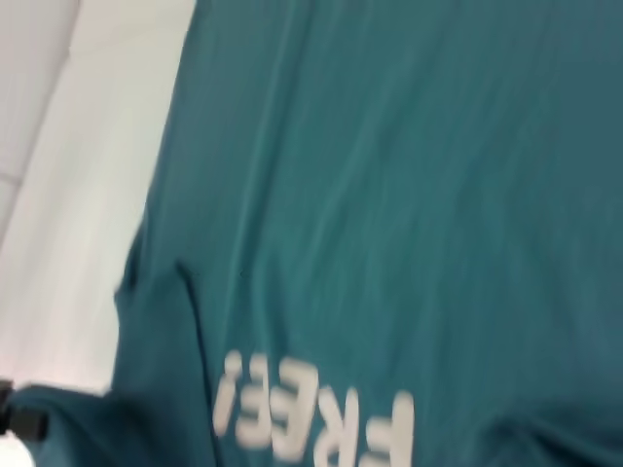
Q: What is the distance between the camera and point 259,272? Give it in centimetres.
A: About 43.1 centimetres
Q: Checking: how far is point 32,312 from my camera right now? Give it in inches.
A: About 27.1 inches
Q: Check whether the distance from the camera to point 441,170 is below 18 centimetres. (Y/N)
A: N
